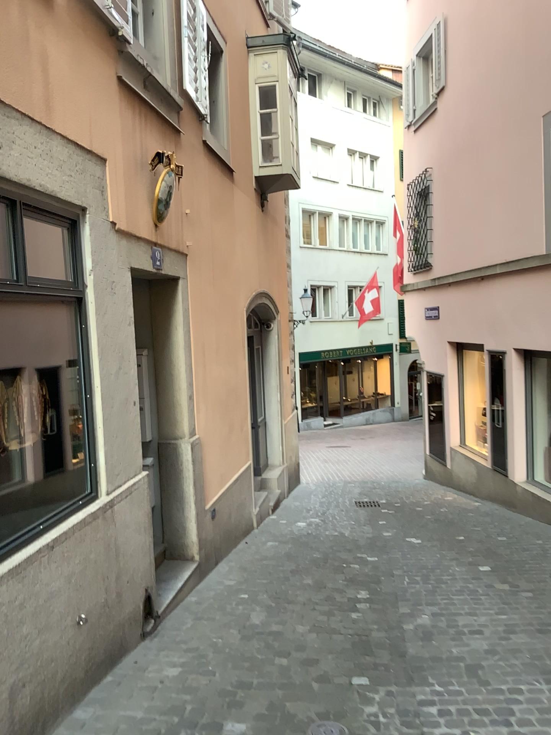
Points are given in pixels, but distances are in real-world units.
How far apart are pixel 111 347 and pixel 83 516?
1068 millimetres

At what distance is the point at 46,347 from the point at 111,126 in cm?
148

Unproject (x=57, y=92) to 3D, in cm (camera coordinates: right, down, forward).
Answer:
(-113, -141, 317)

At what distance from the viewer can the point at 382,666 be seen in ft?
11.7

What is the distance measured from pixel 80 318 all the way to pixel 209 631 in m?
2.24

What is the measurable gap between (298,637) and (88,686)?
4.40 ft

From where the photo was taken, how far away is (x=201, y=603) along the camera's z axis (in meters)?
4.68

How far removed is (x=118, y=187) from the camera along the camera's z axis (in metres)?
3.88

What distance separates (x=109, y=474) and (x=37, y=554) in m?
0.93

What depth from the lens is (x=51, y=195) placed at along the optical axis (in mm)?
3102

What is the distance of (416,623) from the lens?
4176mm

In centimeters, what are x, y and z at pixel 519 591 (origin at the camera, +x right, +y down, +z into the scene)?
(186, 173, 471)

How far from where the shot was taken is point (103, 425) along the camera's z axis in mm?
3654

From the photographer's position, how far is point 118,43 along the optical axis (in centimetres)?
389

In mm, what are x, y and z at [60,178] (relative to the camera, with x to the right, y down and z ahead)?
(-1123, -972, 3193)

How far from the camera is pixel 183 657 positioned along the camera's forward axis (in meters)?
3.73

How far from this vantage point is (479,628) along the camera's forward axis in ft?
13.3
